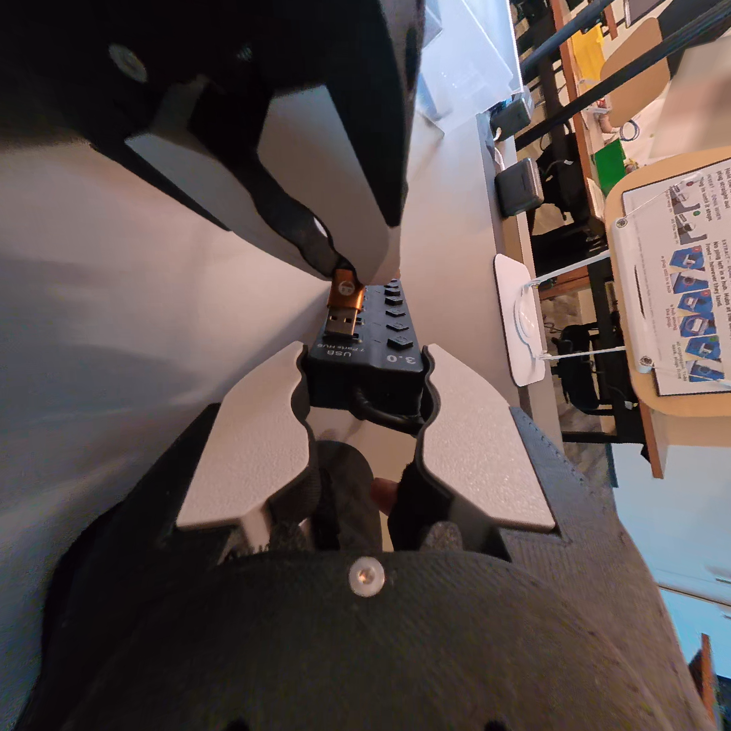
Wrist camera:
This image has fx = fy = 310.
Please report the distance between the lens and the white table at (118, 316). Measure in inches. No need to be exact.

Approx. 6 in.

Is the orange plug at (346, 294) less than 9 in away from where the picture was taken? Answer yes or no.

Yes.

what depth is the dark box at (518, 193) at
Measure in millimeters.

Approx. 535 mm.

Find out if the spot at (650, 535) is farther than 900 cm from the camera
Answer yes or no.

No.

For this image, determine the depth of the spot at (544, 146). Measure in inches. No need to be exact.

Approx. 86 in.

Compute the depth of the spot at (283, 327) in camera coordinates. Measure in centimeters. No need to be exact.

Approx. 22 cm.

